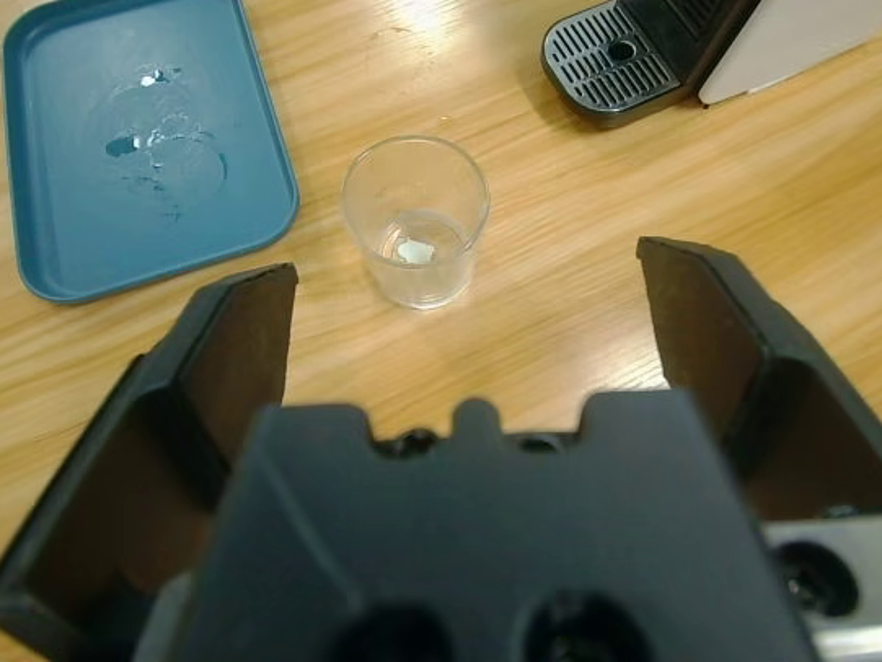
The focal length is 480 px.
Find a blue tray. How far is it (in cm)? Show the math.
Pixel: (152, 168)
Endpoints: (10, 168), (268, 92)
Size in the image = √((268 - 10)² + (168 - 92)²) = 269 px
True size ≈ 17.2 cm
Distance = focal length × true size / size in the image = 480 × 17.2 / 269 = 30.7 cm
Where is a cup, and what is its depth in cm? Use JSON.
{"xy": [416, 201], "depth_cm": 32.2}
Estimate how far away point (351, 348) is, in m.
0.294
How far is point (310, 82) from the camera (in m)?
0.346
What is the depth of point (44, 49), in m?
0.342
